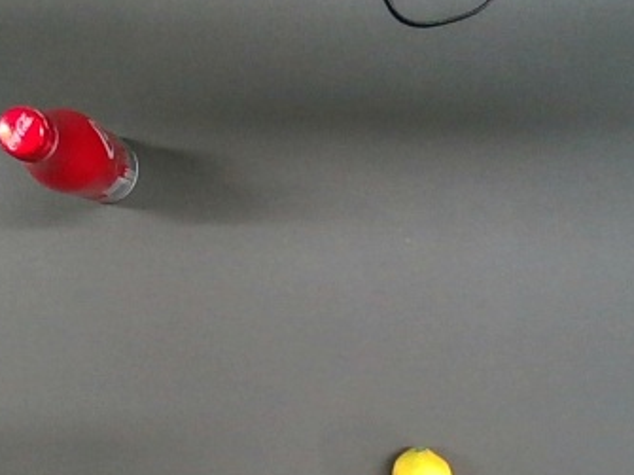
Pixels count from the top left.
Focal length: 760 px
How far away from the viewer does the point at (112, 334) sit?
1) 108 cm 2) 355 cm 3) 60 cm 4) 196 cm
3)
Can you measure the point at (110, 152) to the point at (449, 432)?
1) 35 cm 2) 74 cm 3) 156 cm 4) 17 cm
1)
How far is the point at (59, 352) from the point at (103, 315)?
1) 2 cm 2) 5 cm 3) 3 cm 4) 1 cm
2)
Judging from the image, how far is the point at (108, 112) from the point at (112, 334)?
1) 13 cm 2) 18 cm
2)
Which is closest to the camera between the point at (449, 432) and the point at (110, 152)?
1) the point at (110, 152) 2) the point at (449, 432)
1)
